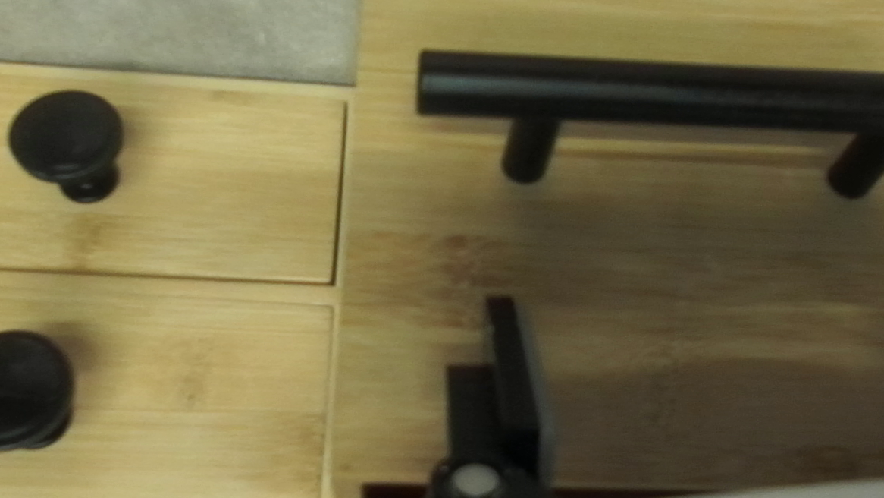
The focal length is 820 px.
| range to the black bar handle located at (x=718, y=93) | 15.3 centimetres |
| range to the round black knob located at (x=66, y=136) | 22.8 centimetres |
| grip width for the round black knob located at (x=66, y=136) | 3.0 centimetres |
